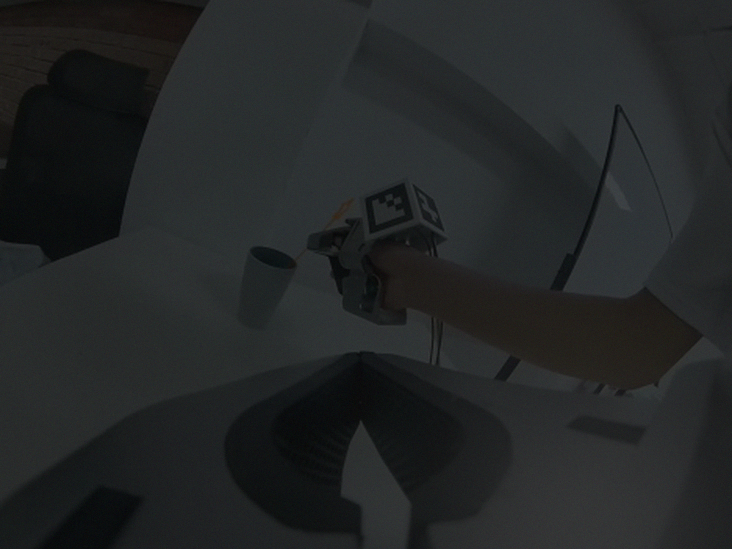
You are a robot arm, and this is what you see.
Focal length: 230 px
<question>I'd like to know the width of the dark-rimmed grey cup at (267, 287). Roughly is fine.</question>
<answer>67 millimetres.</answer>
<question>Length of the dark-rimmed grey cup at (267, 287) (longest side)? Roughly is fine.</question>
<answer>133 millimetres.</answer>
